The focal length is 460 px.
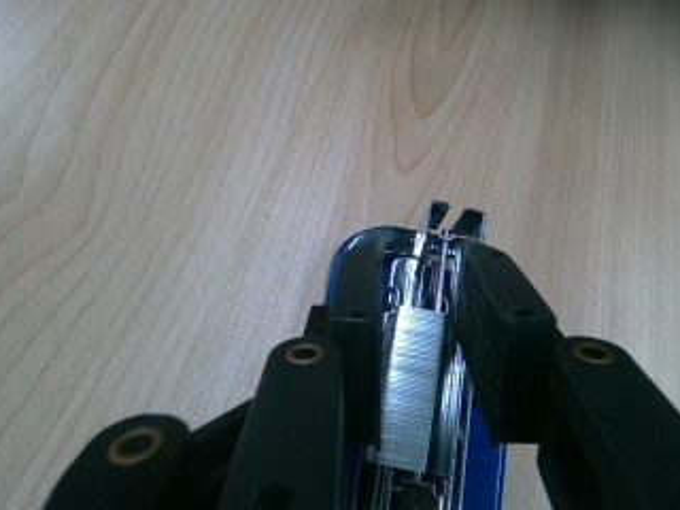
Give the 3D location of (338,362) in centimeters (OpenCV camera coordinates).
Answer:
(0.0, 1.6, 6.8)

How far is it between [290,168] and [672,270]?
0.142 metres

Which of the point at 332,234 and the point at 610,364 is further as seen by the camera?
the point at 332,234

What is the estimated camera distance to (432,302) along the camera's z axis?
0.096 m

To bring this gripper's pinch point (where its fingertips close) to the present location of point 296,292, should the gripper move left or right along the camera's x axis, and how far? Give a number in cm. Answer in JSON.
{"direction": "left", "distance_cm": 3.1}

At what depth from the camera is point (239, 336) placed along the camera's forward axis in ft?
0.454

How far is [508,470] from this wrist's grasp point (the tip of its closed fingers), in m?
0.063

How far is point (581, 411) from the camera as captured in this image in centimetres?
5.8

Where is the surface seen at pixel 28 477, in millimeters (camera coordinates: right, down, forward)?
(-78, 56, 121)

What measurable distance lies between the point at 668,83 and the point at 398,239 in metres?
0.171

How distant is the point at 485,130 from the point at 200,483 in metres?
0.158

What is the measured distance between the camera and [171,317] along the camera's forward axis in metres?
0.140

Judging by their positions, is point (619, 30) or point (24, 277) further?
point (619, 30)

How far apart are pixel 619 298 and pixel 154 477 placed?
0.152m

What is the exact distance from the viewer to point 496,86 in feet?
0.612

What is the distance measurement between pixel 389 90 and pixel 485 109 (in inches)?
1.54

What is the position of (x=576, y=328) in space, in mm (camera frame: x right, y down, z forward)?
(78, 24, 146)

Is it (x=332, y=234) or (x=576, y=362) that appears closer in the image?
(x=576, y=362)

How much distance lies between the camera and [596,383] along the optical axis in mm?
61

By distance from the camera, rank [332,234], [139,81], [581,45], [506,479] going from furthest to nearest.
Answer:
[581,45] > [139,81] > [332,234] > [506,479]

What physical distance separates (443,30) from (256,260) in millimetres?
132

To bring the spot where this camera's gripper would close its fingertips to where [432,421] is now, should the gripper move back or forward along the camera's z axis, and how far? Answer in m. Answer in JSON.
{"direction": "back", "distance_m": 0.026}

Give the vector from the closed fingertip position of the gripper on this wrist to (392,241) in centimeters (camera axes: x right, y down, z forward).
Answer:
(-0.5, -1.1, -0.1)

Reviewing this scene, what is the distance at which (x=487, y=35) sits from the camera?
19.9cm

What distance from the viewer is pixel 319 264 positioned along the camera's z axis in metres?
0.150

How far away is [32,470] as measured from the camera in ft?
0.399

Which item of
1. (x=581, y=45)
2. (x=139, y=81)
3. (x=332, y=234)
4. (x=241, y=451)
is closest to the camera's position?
(x=241, y=451)
